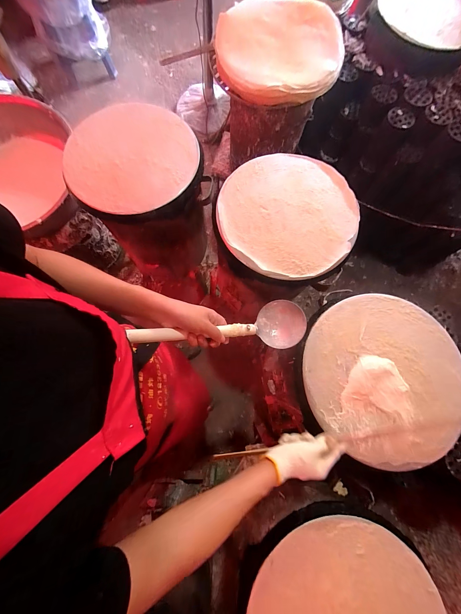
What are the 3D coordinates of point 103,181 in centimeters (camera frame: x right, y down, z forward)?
(-34.4, -33.8, 62.7)

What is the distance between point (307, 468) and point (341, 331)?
29.1 centimetres

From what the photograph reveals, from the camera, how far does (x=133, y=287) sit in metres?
0.349

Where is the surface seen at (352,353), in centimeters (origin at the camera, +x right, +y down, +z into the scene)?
(27.4, 10.6, 53.1)

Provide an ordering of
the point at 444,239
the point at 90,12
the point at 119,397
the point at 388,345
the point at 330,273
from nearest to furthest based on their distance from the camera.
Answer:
the point at 119,397
the point at 388,345
the point at 330,273
the point at 444,239
the point at 90,12

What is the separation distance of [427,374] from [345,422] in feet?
0.738

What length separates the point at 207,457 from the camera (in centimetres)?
119.1

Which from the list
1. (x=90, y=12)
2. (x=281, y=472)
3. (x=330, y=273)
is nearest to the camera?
(x=281, y=472)

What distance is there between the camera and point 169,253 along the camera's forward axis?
2.888ft

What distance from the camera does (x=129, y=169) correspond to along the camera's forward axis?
63.3 centimetres

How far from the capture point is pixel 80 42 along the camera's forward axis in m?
1.457

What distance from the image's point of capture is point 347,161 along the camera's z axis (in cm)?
107.6

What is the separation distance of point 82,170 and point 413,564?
3.816ft

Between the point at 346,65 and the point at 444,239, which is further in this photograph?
the point at 444,239

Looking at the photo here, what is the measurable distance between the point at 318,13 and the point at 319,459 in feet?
4.025

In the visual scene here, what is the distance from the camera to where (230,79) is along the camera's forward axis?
2.341ft

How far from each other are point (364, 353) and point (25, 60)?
112.02 inches

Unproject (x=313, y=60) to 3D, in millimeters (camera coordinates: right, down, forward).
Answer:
(253, -756, 729)

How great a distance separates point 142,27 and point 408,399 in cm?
290.2

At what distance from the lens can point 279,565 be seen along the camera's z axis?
0.436 metres

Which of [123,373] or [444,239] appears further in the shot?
[444,239]

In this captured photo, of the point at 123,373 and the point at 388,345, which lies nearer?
the point at 123,373

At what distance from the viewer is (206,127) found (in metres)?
1.639
